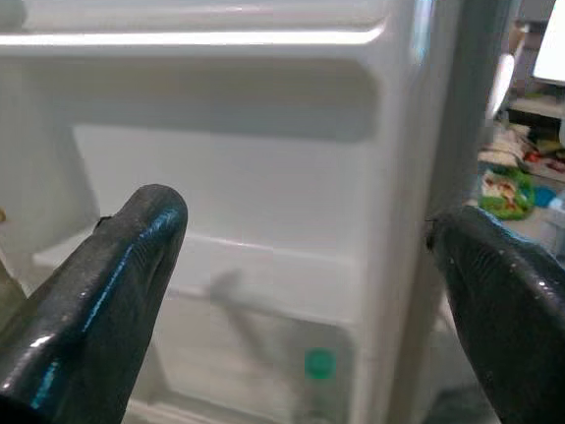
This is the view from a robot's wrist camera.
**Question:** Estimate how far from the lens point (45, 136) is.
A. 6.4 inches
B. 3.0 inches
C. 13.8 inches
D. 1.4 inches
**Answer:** C

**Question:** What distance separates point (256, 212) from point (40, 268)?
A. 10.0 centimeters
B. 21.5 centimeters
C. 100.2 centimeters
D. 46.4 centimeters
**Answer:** B

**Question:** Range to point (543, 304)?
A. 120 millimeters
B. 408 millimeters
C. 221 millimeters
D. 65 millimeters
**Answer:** D

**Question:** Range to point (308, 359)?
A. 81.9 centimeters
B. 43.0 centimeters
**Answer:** B

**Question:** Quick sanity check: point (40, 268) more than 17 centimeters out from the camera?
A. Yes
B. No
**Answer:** A

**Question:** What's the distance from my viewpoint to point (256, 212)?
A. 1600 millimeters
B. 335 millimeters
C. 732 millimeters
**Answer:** B

